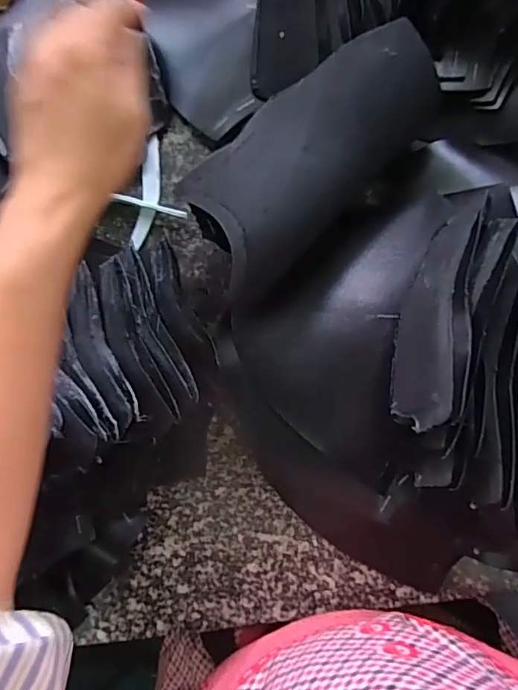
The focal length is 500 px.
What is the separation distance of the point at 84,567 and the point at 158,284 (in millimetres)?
204

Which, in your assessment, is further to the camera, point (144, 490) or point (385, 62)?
point (144, 490)

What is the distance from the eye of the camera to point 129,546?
0.356 m

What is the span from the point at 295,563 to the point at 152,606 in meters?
0.105

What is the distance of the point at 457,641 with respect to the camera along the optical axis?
0.832ft

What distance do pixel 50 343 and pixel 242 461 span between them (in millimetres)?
162

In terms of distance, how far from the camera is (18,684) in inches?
7.77

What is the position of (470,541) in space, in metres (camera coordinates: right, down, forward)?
(0.136, 0.127, 0.325)

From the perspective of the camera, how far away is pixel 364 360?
1.013 ft

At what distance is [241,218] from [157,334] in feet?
0.306

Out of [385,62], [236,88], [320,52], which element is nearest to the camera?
[385,62]

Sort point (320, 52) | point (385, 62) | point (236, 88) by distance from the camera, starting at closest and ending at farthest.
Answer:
point (385, 62) → point (320, 52) → point (236, 88)

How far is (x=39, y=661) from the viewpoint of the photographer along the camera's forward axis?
20.8 cm

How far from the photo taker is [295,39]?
1.150 ft

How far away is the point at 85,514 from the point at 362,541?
7.33 inches

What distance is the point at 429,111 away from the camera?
1.100 feet

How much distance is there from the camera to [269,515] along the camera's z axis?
351 millimetres

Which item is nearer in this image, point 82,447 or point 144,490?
point 82,447

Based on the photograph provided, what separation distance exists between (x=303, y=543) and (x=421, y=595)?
0.084 meters

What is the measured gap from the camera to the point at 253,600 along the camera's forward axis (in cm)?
34.5

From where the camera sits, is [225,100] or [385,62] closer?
[385,62]

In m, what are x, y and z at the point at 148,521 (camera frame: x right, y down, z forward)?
(-0.079, 0.126, 0.359)

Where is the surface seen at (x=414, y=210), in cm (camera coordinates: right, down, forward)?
(10.5, -9.0, 33.9)
